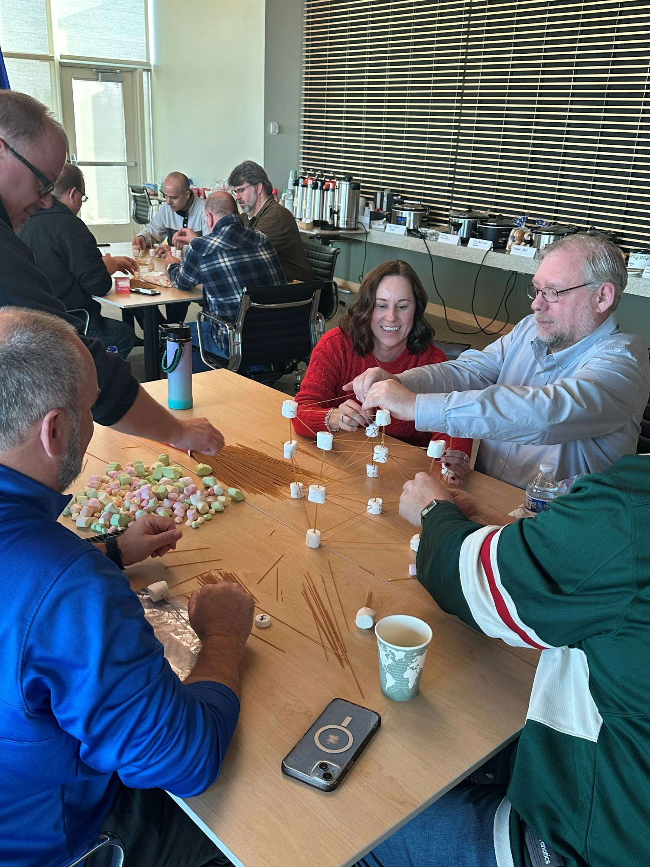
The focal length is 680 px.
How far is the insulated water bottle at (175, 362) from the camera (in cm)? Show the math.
Edge pixels: (176, 325), (177, 409)
Physical size ≈ 29.8 cm
Size in the image = √((177 - 176)² + (409 - 325)²) = 84 px
Distance from the camera = focal length · physical size / size in the image = 680 · 29.8 / 84 = 241.2 cm
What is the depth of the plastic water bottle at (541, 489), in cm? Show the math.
Edge pixels: (553, 468), (525, 512)
Physical size ≈ 13.6 cm
Size in the image = √((553 - 525)² + (512 - 468)²) = 52 px
Distance from the camera = focal length · physical size / size in the image = 680 · 13.6 / 52 = 177.8 cm
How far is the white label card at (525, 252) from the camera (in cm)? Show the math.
Edge pixels: (510, 248), (536, 253)
Physical size ≈ 21.7 cm
Size in the image = √((536 - 510)² + (253 - 248)²) = 26 px
Distance from the camera = focal length · physical size / size in the image = 680 · 21.7 / 26 = 567.5 cm
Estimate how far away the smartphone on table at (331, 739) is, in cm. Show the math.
Edge pixels: (359, 705), (304, 782)
Physical size ≈ 15.1 cm
Size in the image = √((359 - 304)² + (782 - 705)²) = 95 px
Distance from the camera = focal length · physical size / size in the image = 680 · 15.1 / 95 = 108.1 cm
